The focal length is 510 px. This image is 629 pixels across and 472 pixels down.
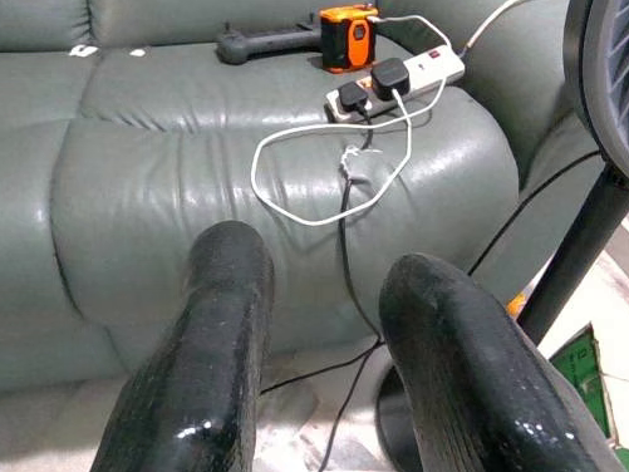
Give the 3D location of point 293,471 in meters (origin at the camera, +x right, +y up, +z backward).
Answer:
(-0.032, -0.353, -0.760)

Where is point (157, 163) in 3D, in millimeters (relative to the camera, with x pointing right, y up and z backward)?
(-178, 82, -573)

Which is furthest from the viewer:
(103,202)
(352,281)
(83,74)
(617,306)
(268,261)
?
(617,306)

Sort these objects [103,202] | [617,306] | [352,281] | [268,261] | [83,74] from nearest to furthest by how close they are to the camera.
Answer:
[268,261] < [103,202] < [352,281] < [83,74] < [617,306]

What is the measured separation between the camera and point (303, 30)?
836 millimetres

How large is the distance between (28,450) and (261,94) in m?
0.635

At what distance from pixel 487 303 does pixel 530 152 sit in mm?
603

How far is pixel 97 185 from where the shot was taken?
54.4cm

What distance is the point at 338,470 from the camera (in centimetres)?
76.5

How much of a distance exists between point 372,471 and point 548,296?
1.261ft

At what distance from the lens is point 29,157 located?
1.886ft

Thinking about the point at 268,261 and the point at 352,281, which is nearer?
the point at 268,261

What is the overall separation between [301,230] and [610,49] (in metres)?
0.339

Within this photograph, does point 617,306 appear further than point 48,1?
Yes

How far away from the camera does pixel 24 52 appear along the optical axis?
2.743 ft

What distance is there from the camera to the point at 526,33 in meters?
0.633

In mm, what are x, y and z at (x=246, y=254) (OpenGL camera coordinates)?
(-12, -3, -88)

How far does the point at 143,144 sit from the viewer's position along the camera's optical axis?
1.977ft

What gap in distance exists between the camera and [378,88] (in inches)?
26.47

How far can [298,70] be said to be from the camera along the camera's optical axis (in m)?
0.792

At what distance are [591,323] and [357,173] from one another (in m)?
0.448

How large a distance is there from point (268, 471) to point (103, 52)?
72.2 cm

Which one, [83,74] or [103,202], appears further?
[83,74]
